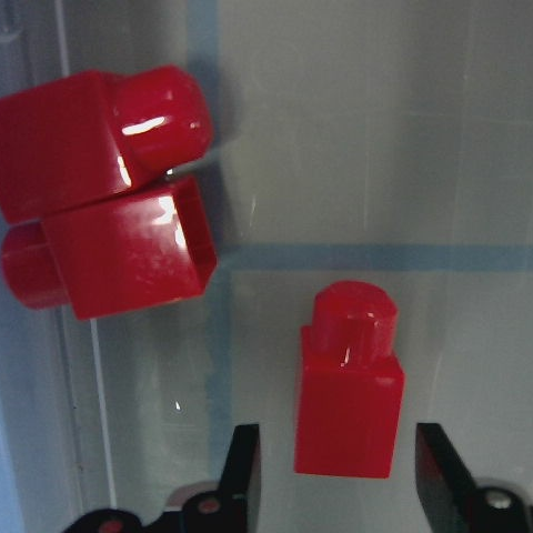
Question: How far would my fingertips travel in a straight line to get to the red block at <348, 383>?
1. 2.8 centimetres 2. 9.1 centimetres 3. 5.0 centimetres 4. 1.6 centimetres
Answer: 1

